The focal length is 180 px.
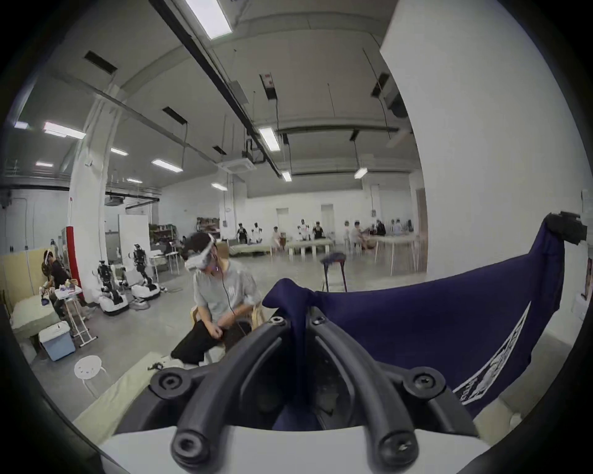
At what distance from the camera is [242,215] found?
27.448 feet

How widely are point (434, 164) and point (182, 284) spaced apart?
5.096 meters

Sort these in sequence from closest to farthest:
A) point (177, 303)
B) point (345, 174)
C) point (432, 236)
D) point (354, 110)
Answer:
1. point (432, 236)
2. point (177, 303)
3. point (354, 110)
4. point (345, 174)

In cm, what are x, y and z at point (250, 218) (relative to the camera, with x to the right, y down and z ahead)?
(-226.5, -93.0, 834.5)

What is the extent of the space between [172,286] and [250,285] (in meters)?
3.862

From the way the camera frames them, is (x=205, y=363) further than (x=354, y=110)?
No

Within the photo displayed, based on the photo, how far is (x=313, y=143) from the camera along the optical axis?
7.595 m

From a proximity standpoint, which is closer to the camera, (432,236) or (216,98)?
(432,236)

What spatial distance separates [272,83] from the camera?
11.925ft

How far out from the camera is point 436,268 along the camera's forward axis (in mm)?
1005

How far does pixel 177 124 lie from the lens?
447.8 centimetres

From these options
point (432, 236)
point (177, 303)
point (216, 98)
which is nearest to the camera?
point (432, 236)

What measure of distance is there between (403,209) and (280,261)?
6.533 metres

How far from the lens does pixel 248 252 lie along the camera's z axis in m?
7.851

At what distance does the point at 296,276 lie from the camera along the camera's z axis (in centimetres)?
425.5

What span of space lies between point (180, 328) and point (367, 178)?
29.356 feet

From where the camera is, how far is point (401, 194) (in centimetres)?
774.7

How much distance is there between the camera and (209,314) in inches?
43.07

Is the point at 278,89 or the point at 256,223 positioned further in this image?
the point at 256,223

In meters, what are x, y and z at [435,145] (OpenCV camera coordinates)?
(0.944, -0.631, 0.846)

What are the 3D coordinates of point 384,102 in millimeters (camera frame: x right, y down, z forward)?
(2915, -4508, 4235)

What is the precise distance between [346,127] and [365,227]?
5.098 meters

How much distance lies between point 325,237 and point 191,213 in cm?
713.7
